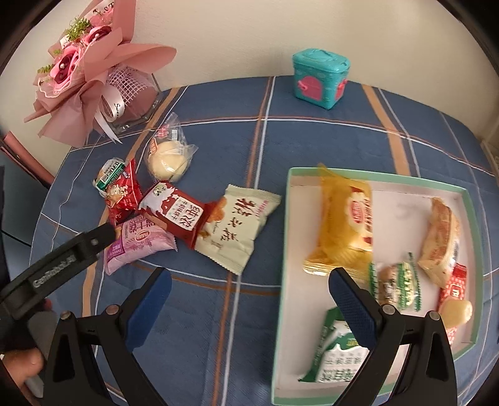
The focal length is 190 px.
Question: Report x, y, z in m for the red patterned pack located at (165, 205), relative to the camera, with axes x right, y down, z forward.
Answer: (-0.087, -0.010, 0.186)

